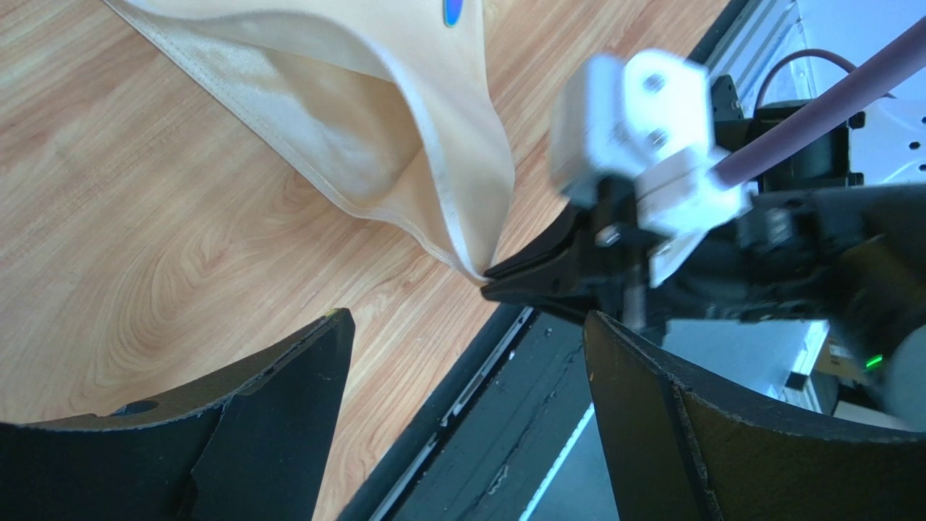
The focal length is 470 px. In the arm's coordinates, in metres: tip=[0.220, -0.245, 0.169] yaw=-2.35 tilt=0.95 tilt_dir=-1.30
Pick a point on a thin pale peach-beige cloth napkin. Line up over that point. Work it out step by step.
Thin pale peach-beige cloth napkin: pixel (309, 55)
Where the gripper would land: (313, 274)
Gap right in the picture ~ -0.008 m
Gap up in the picture ~ 0.119 m
Picture right, in the arm's axes = (cos(yaw), sin(yaw)) = (cos(-2.35), sin(-2.35)) = (-0.703, -0.711)
Picture up, in the arm's axes = (-sin(yaw), cos(yaw)) = (0.711, -0.703)
Move = gap right * picture right + gap up * picture up = -0.008 * (-0.703, -0.711) + 0.119 * (0.711, -0.703) = (0.090, -0.078) m
Target = tip + move = (0.220, -0.245) + (0.090, -0.078) = (0.310, -0.323) m
Distance to move = sqrt(0.090**2 + (-0.078)**2) = 0.119 m
Lined up before the move (within 0.02 m)? 0.119 >= 0.02, so no
